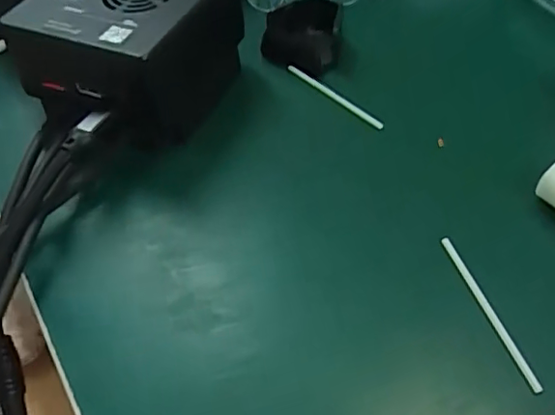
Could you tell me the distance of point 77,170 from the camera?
0.221 metres

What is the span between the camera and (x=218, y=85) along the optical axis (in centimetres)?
26.9

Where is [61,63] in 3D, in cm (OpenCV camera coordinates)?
(-8.7, -5.8, 23.0)

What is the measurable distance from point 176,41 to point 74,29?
0.039 m

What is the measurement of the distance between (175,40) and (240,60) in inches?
2.17

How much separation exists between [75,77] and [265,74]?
0.294 feet

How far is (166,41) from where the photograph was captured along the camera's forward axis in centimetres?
22.4

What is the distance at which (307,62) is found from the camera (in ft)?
0.911

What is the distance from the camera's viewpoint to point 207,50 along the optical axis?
0.252 m

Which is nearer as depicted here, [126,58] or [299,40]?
[126,58]

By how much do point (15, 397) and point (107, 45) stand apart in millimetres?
138

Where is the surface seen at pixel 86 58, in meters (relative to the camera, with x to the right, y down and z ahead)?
(-0.075, -0.058, 0.224)

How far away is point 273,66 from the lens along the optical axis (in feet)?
0.915

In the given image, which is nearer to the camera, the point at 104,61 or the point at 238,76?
the point at 104,61

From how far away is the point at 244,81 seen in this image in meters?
0.279

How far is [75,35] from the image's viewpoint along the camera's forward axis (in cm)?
22.1

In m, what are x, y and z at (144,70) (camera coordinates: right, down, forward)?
(-0.052, -0.053, 0.224)

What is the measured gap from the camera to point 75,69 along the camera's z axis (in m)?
0.229

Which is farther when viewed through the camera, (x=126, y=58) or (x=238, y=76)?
(x=238, y=76)

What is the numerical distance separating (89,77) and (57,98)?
24 mm

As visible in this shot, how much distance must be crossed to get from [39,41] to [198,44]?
0.209 ft
